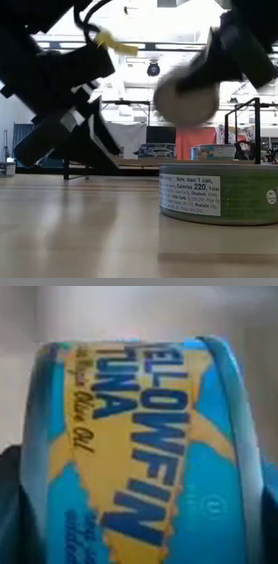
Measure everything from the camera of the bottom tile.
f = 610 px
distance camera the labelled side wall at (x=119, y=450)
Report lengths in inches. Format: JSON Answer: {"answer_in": 3}
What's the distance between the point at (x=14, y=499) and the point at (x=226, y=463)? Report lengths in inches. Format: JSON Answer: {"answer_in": 1}
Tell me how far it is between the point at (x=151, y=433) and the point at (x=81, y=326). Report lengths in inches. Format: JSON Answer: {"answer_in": 9}
